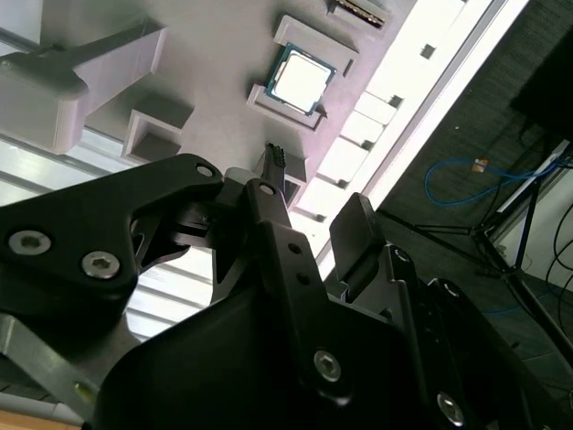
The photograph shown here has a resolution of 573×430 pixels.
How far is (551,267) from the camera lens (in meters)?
1.33

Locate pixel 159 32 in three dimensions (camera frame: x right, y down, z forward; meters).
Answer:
(-0.084, -0.120, 0.235)

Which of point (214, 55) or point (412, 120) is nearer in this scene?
point (214, 55)

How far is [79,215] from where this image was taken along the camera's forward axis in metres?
0.07

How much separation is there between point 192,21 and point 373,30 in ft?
0.39

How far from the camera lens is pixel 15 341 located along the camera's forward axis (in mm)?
63

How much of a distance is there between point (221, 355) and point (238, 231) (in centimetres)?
5.1

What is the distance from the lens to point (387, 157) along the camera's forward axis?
0.30 meters

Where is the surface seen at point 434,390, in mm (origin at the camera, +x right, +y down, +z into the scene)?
(29, 35, 72)

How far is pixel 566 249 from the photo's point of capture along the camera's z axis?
4.198 ft

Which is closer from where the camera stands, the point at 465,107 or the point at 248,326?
the point at 248,326

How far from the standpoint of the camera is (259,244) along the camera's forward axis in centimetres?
9.5

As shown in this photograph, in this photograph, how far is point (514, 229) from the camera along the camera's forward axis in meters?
1.21

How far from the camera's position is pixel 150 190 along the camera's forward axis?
0.305ft

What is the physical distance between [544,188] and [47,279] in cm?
137.1

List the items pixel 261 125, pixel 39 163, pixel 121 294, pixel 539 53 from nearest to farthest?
pixel 121 294
pixel 261 125
pixel 39 163
pixel 539 53

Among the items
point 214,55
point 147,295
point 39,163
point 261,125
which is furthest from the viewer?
point 147,295

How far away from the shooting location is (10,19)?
0.795 feet

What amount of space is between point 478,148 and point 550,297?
2.332 ft

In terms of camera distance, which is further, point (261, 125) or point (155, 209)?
point (261, 125)

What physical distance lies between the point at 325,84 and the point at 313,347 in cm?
21.5

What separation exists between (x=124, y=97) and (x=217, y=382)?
25.8 cm

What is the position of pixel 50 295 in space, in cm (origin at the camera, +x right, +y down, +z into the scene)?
(-4.0, 1.4, 6.1)
